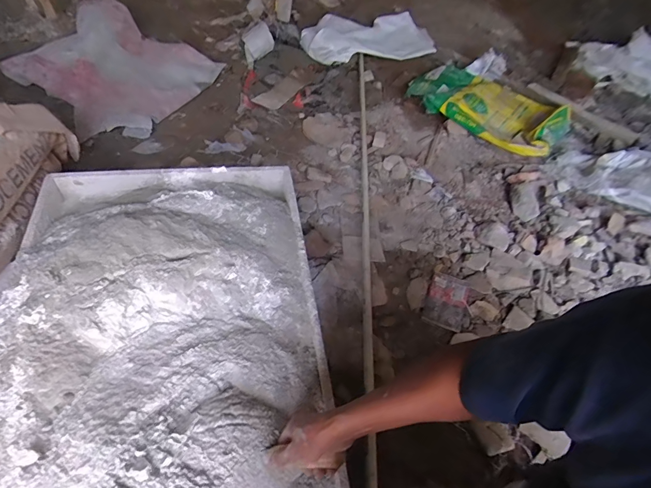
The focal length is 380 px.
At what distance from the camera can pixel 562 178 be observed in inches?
49.33

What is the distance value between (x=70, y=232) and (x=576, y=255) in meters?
1.256

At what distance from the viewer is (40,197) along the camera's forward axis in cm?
91.7

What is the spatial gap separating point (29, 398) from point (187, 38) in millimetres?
1699

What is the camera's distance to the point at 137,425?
597 millimetres

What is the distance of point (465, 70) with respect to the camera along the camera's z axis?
1.650 meters

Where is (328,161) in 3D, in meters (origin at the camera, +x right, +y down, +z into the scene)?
(0.011, -0.277, 1.274)

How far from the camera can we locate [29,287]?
711 millimetres

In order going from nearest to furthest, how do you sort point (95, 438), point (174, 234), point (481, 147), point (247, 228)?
1. point (95, 438)
2. point (174, 234)
3. point (247, 228)
4. point (481, 147)

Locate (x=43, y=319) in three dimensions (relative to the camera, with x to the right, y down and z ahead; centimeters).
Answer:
(-49.9, 13.3, 67.6)

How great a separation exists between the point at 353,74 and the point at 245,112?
550 millimetres

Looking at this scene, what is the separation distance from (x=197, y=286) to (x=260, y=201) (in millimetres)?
268

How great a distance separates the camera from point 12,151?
2.641 feet

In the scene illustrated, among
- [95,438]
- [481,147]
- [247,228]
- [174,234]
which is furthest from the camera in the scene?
[481,147]

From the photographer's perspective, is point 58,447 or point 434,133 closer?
point 58,447

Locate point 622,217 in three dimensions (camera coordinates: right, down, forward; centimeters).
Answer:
(87.4, -7.9, 112.5)

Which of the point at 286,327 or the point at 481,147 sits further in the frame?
the point at 481,147

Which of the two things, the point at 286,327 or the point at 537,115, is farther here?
the point at 537,115

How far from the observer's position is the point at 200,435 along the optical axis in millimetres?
602

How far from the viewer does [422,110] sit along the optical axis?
147.9 cm

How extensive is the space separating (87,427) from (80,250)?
0.326 meters

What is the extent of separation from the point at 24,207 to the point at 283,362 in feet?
2.313

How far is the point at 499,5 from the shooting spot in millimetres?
1927
